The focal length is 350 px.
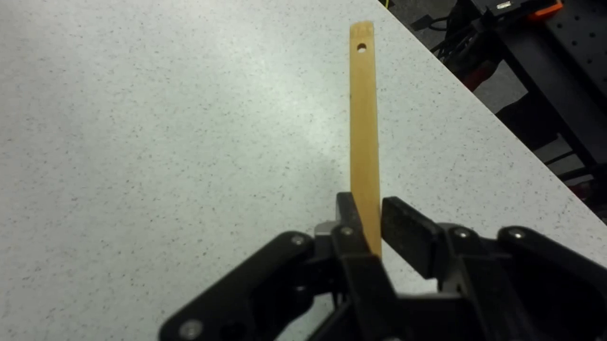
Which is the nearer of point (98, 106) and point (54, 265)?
point (54, 265)

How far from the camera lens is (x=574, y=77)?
376mm

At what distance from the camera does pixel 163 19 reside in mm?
301

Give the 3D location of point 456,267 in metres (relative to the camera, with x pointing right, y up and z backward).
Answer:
(0.043, -0.027, -0.099)

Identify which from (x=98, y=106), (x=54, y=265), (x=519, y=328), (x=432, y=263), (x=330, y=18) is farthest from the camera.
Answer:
(x=330, y=18)

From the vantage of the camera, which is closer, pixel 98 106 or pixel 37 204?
pixel 37 204

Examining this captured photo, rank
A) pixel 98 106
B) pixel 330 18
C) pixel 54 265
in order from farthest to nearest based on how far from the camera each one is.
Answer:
pixel 330 18, pixel 98 106, pixel 54 265

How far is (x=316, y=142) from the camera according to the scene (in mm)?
271

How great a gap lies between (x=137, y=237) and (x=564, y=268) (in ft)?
0.79

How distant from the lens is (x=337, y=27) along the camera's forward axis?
0.30 metres

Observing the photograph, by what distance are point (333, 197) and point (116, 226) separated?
156 mm

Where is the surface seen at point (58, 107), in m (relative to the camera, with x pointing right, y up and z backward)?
(-0.193, 0.050, -0.273)

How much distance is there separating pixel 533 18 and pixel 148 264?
0.45 metres

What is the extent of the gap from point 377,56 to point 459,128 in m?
0.09

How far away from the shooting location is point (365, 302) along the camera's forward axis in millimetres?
84

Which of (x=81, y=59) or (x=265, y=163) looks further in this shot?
(x=81, y=59)

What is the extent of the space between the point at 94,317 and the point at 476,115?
31.6 cm

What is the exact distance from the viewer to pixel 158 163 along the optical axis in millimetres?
262

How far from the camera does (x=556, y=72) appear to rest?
37.8cm

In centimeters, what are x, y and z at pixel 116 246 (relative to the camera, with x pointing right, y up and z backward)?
(-13.1, -5.3, -24.2)

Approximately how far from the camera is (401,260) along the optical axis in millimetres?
141

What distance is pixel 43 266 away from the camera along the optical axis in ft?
0.78

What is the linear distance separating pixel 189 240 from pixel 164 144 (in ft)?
0.25
